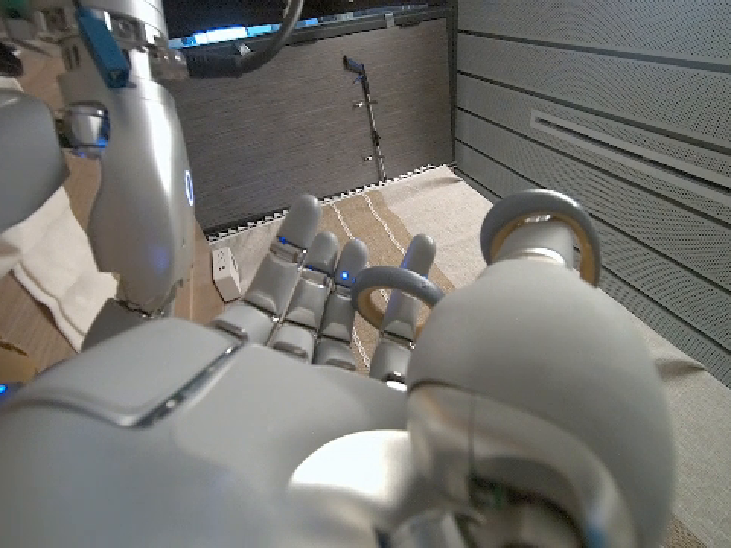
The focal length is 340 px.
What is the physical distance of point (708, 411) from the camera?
1.688 ft

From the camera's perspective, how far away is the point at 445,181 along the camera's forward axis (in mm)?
1184

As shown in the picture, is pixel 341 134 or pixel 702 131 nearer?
pixel 702 131

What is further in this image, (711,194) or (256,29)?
(256,29)

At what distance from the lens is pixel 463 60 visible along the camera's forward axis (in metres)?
2.08

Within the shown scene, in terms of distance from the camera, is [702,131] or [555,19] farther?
[555,19]

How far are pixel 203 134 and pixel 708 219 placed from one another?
2242mm

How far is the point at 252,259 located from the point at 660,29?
149.6 cm

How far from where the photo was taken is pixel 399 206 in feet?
3.63

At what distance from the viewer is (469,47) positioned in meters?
2.00

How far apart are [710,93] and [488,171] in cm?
121.3

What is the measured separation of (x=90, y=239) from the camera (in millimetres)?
181

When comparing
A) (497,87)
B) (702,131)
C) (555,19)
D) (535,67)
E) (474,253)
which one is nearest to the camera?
(474,253)

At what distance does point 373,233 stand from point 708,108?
3.694 feet

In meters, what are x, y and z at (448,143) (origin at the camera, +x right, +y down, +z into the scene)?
(0.603, -0.858, 2.402)

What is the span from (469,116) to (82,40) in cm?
232.7

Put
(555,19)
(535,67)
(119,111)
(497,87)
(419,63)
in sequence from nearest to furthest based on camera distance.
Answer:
(119,111) → (555,19) → (535,67) → (497,87) → (419,63)

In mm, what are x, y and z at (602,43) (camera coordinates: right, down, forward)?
(922, -827, 1261)

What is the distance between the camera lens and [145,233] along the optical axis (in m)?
0.18

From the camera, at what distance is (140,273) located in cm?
18.6

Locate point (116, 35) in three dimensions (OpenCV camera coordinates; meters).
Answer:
(-0.125, -0.111, 0.187)

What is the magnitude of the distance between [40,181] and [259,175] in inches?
79.62

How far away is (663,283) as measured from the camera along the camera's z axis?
127.2 centimetres
